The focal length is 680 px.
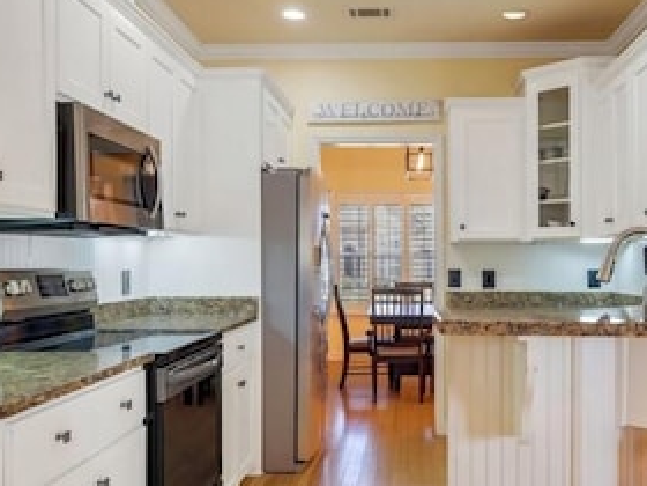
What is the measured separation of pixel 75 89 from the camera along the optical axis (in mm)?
2458

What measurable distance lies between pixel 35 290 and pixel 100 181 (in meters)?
0.50

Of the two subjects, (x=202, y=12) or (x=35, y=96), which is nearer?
(x=35, y=96)

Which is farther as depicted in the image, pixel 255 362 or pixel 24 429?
pixel 255 362

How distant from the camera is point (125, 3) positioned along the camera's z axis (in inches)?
113

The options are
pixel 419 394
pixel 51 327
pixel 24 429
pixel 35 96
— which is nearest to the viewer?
pixel 24 429

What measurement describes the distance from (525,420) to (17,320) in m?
1.80

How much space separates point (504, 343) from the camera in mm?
1638

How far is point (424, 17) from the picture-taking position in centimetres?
426

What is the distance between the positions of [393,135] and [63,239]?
251cm

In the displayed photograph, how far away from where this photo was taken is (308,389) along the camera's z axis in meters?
3.99

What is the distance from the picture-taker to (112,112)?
9.22 ft

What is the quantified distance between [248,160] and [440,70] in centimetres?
171

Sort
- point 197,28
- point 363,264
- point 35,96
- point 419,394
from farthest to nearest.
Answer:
point 363,264, point 419,394, point 197,28, point 35,96

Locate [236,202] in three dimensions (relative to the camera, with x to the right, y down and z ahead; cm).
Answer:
(-47, -22, 395)

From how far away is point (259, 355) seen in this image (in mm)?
3924

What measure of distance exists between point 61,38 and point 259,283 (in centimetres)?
189

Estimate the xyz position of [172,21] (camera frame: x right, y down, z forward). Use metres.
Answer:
(-0.91, -1.35, 4.42)

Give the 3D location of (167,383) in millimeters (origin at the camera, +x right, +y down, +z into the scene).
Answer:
(-516, 478, 2361)

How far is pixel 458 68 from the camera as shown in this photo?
15.8ft

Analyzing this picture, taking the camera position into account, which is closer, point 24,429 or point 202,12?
point 24,429

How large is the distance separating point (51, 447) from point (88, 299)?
1460 mm

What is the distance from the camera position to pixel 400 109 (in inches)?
189
